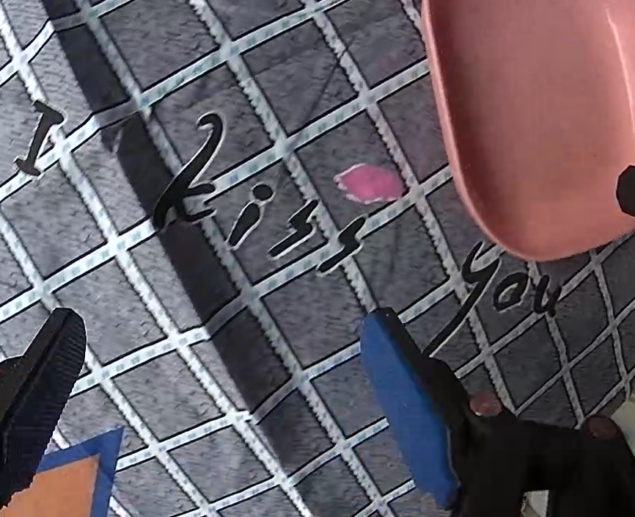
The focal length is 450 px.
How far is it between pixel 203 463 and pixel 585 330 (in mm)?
253

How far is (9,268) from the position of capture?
177mm

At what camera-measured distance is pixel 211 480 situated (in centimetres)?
22.4

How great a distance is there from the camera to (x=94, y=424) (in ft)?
0.662

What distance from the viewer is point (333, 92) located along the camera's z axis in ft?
0.676

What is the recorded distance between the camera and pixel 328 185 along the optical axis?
8.45 inches

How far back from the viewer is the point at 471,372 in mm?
249

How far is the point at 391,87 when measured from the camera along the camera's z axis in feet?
0.692

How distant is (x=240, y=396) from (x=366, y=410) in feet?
0.238

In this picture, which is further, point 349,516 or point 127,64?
point 349,516

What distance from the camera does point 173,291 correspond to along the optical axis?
0.199m

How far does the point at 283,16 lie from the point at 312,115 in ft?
0.166

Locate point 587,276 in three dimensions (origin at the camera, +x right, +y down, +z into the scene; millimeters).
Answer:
(180, 18, 260)

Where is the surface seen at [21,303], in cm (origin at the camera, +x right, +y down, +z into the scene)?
(-13.8, 2.6, 18.1)

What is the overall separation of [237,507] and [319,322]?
0.395 ft

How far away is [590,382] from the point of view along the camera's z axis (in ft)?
0.917

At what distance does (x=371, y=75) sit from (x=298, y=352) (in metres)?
0.142

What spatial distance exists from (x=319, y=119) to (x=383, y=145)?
0.115ft

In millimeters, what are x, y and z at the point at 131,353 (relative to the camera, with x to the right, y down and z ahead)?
(-86, 47, 199)
